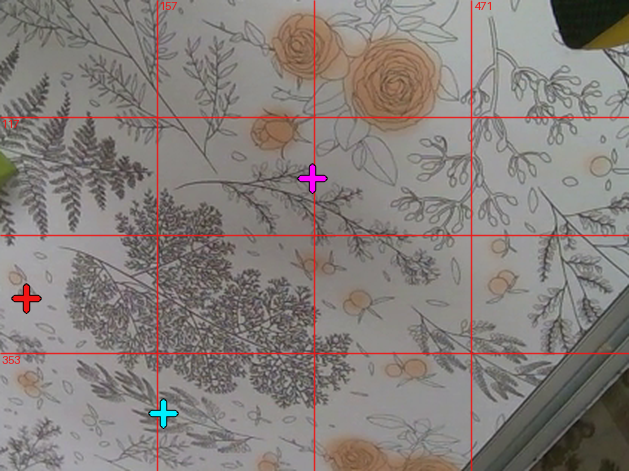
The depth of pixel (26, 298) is 30.6 cm.
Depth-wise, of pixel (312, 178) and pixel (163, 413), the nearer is pixel (312, 178).
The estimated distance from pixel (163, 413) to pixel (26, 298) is 9.9 cm.
